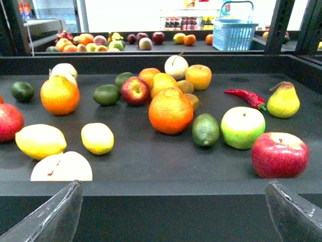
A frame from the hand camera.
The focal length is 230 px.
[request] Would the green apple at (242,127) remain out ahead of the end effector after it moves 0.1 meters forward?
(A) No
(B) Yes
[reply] B
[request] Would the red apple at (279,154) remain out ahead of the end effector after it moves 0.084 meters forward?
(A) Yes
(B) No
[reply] A
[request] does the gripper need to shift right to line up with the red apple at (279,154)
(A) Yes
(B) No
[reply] A
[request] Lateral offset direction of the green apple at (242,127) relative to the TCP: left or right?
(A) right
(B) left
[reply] A
